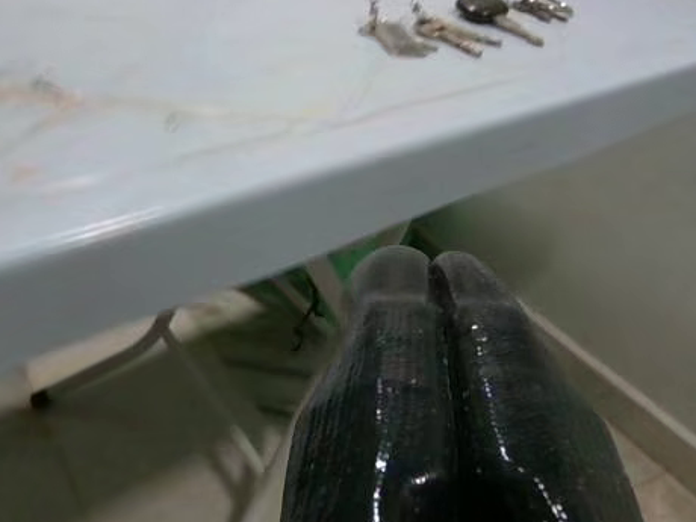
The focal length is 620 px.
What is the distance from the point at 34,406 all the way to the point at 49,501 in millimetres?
176

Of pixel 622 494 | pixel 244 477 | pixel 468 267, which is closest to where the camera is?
pixel 622 494

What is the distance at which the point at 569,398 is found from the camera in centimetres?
6.5

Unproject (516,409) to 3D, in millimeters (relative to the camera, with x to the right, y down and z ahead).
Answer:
(17, 15, 62)

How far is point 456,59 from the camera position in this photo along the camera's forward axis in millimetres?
307

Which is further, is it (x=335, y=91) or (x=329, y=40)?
(x=329, y=40)

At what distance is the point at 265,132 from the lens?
0.720ft

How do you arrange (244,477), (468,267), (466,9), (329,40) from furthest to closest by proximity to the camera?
(244,477) > (466,9) > (329,40) > (468,267)

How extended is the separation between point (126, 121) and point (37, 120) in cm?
2.9

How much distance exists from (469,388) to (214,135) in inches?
6.74

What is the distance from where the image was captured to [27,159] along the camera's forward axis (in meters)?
0.19

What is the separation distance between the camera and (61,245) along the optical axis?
0.16m

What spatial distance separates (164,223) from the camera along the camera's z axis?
0.18 meters

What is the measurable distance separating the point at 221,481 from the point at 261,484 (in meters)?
0.06

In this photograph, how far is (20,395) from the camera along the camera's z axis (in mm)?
1032

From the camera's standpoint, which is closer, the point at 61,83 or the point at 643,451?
the point at 61,83

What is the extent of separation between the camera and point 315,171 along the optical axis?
7.96 inches

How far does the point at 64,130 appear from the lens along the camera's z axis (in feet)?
0.69

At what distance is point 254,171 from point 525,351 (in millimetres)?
142

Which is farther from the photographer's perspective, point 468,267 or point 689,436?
point 689,436

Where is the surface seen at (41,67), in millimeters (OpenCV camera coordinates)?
(-124, -78, 250)

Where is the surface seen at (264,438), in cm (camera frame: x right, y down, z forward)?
(-13.1, 27.8, 99.1)

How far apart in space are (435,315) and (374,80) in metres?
0.22
